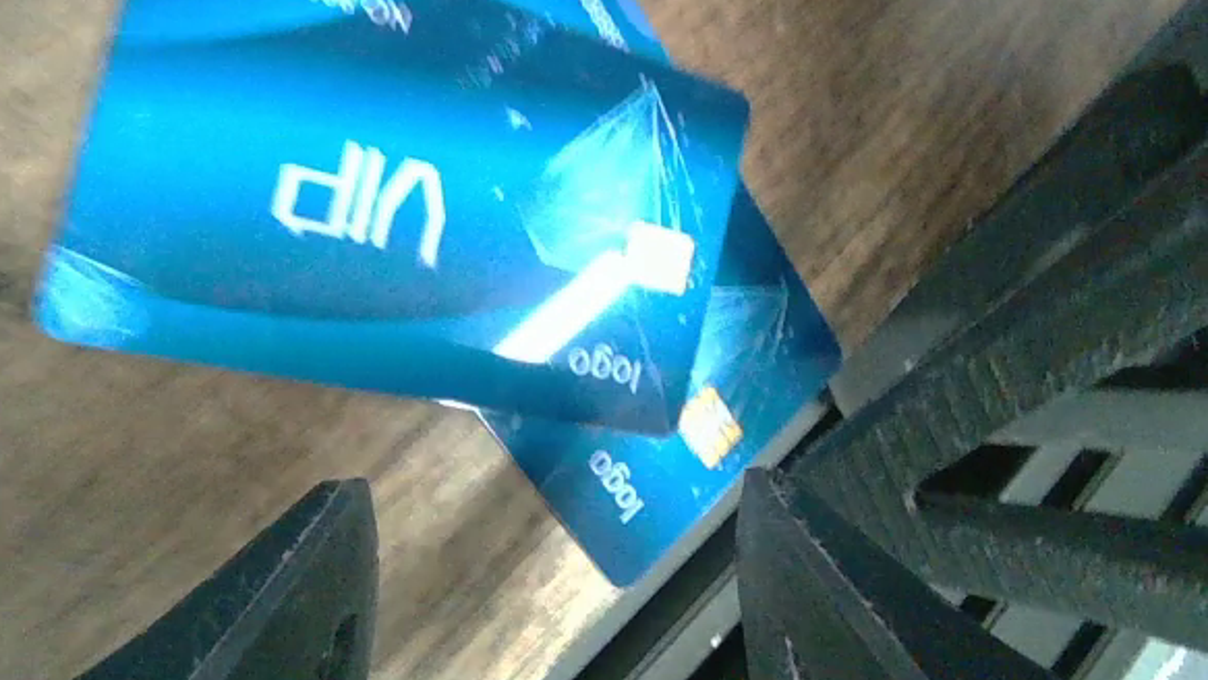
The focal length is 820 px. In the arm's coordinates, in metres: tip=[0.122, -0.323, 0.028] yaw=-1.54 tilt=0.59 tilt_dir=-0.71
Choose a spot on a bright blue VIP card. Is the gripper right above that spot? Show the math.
Bright blue VIP card: pixel (624, 492)
Where the gripper would land: (501, 478)
Offset right in the picture ≈ 0.019 m
Offset up in the picture ≈ -0.005 m
Picture right, in the arm's axes = (cos(yaw), sin(yaw)) = (cos(-1.54), sin(-1.54)) = (0.031, -1.000)
Picture up, in the arm's axes = (-sin(yaw), cos(yaw)) = (1.000, 0.031)
Move = offset right × picture right + offset up × picture up = 0.019 × (0.031, -1.000) + (-0.005) × (1.000, 0.031) = (-0.004, -0.019) m
Goal = tip + move = (0.122, -0.323) + (-0.004, -0.019) = (0.118, -0.342) m
Distance to move = √((-0.004)² + (-0.019)²) = 0.019 m
Lined up (within 0.02 m)? 0.019 < 0.02, so yes
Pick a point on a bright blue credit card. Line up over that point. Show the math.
Bright blue credit card: pixel (359, 175)
Where the gripper would land: (501, 478)
Offset right in the picture ≈ -0.020 m
Offset up in the picture ≈ 0.042 m
Picture right, in the arm's axes = (cos(yaw), sin(yaw)) = (cos(-1.54), sin(-1.54)) = (0.031, -1.000)
Picture up, in the arm's axes = (-sin(yaw), cos(yaw)) = (1.000, 0.031)
Move = offset right × picture right + offset up × picture up = -0.020 × (0.031, -1.000) + 0.042 × (1.000, 0.031) = (0.041, 0.021) m
Goal = tip + move = (0.122, -0.323) + (0.041, 0.021) = (0.163, -0.302) m
Distance to move = √(0.041² + 0.021²) = 0.046 m
Lined up to begin with (within 0.02 m)? 0.046 ≥ 0.02, so no
